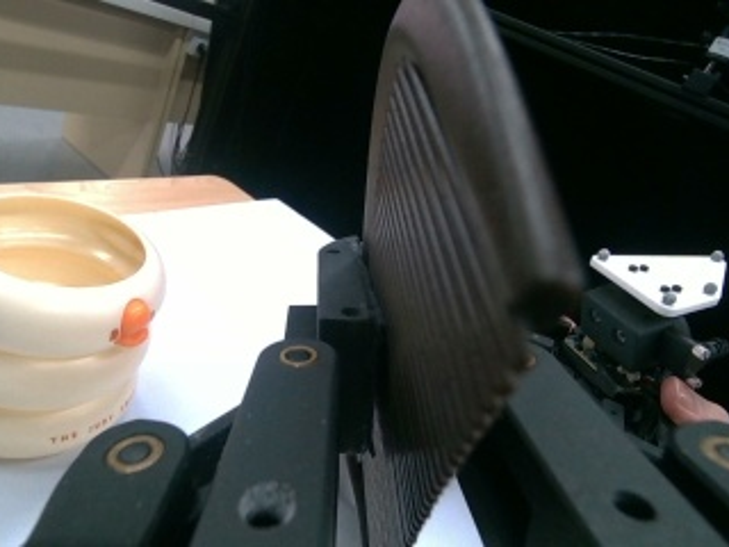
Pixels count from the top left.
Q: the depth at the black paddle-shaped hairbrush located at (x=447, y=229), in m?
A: Close to 0.062 m.
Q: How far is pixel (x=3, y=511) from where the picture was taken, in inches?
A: Pixel (x=3, y=511) sits about 7.9 in away.
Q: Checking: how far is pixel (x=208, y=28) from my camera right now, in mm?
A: 1405 mm, roughly.
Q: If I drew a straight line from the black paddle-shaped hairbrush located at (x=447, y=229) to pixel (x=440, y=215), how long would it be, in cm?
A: I'd say 0.3 cm.
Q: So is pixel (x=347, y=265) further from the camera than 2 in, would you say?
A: yep
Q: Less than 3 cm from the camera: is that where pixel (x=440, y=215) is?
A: nope
